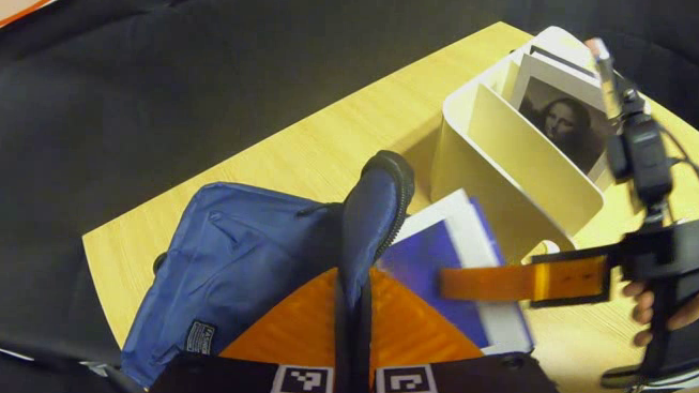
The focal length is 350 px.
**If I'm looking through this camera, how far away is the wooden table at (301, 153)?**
approx. 21.9 inches

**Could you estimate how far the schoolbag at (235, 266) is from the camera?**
approx. 14.4 inches

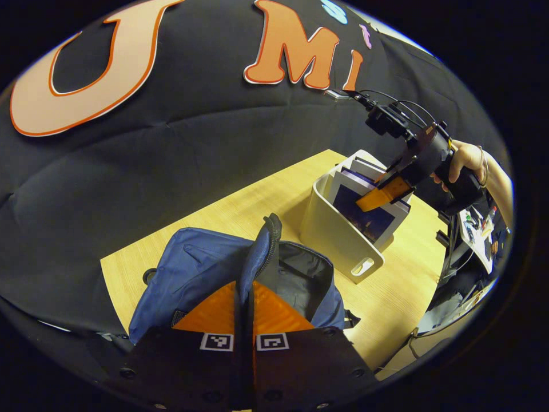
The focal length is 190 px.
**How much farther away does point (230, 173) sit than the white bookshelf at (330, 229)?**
approx. 4.3 inches

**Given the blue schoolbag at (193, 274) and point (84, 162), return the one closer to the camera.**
point (84, 162)

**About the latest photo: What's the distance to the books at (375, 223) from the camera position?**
approx. 12.7 inches

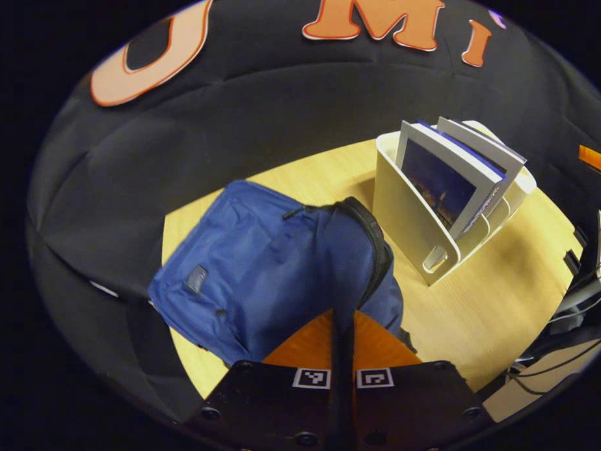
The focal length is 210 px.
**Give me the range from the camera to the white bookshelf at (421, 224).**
approx. 10.3 inches

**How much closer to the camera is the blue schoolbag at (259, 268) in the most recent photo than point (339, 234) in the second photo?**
2.5 inches

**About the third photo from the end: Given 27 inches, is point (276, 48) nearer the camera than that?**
yep

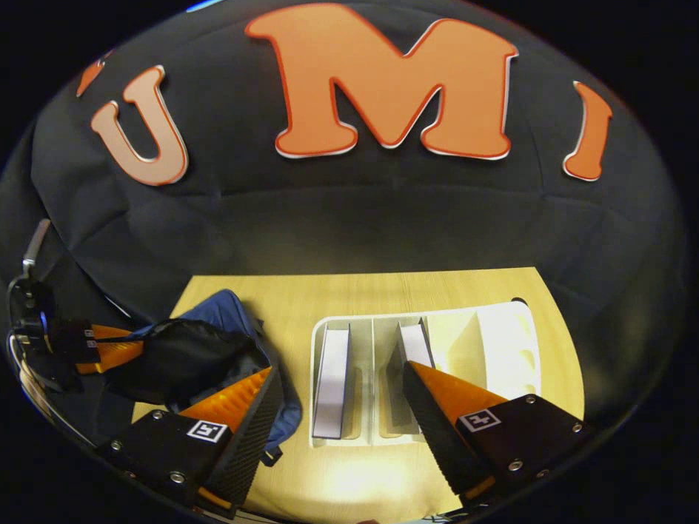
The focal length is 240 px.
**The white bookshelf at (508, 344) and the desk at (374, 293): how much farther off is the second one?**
approx. 12.2 inches

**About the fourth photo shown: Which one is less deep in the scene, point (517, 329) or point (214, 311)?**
point (517, 329)

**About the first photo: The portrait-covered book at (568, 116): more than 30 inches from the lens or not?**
nope

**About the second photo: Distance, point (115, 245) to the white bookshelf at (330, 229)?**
approx. 21.0 inches

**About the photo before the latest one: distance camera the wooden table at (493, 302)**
approx. 9.7 inches

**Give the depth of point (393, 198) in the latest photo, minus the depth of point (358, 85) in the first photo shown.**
-7.7 inches

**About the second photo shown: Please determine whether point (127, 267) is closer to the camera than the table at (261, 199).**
yep

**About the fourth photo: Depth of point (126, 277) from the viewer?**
approx. 21.7 inches

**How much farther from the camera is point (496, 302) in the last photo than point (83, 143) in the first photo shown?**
9.1 inches

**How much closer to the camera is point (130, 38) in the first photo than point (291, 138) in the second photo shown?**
13.0 inches

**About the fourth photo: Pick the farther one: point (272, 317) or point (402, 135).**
point (272, 317)

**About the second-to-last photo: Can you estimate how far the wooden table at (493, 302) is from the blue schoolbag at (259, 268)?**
approx. 17.6 inches

